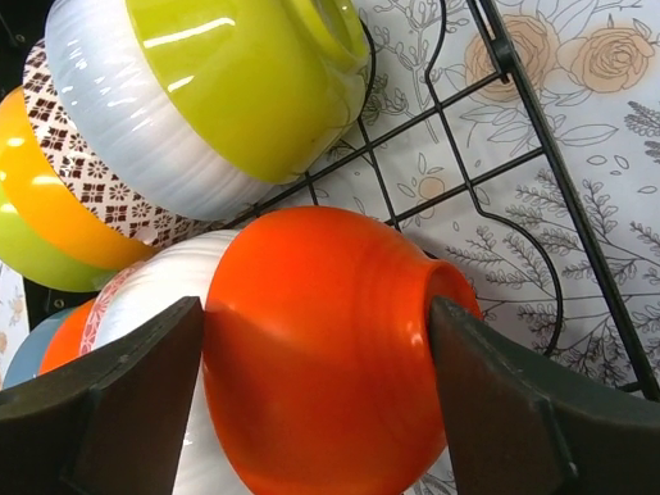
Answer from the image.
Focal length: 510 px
**Work out how much farther the spot at (472, 55) lies from the camera than the spot at (327, 114) does. Spell it out.**
Four centimetres.

**Work out how much farther the spot at (160, 260) lies from the camera than the spot at (360, 354) does. Spell it out.**
Four centimetres.

**Work out how much farther the spot at (45, 131) lies from the camera than the spot at (414, 357) does. Spell it out.**
Six centimetres.

